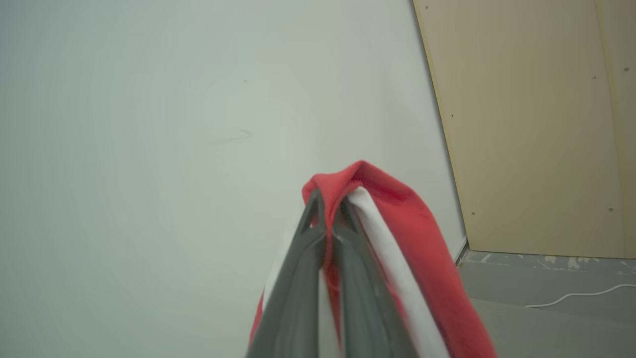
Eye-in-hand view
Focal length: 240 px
Query: Please report the distance between the lens and point (551, 39). Reply in plain English.
Result: 25.4 in.
